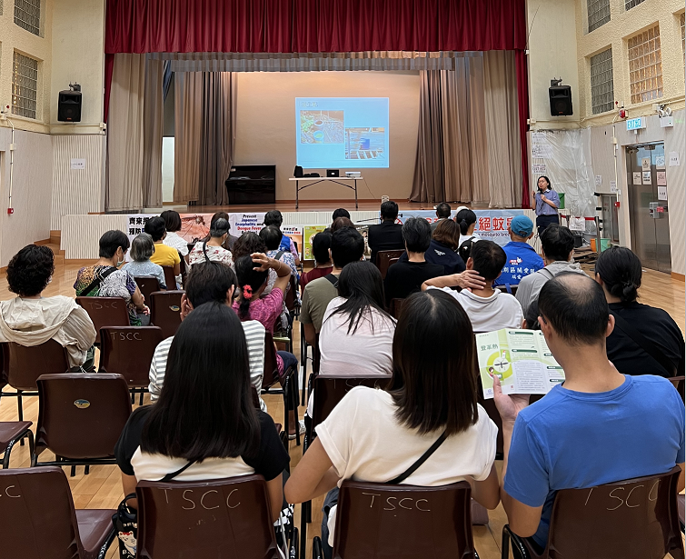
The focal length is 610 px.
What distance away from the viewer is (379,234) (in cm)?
636

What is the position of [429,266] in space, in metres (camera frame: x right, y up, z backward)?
(0.58, 0.09, -4.14)

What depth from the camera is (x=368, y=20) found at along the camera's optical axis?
10977 millimetres

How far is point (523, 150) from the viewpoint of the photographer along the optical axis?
37.7 feet

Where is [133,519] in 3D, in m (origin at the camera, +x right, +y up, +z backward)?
(-0.60, -0.69, -1.75)

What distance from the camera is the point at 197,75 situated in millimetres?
15352

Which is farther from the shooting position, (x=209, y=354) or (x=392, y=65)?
(x=392, y=65)

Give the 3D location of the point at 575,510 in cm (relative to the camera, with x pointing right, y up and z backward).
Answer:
(59, -58, -155)

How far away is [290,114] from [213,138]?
213 centimetres

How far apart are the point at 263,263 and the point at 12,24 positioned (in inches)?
356

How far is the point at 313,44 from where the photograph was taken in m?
11.1

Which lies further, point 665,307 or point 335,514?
point 665,307

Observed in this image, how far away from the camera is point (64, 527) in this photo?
5.64 feet

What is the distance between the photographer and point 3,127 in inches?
384

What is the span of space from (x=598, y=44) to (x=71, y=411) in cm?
1060

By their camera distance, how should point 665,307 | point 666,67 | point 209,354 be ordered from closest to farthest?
point 209,354 → point 665,307 → point 666,67

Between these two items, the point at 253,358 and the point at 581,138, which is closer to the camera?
the point at 253,358

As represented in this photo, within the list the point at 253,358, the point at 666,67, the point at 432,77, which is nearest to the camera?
the point at 253,358

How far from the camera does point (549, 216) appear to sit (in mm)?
9938

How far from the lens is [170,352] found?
1603 mm

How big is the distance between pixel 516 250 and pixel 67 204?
370 inches

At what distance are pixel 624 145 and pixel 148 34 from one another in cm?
839

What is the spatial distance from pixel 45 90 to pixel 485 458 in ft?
38.2
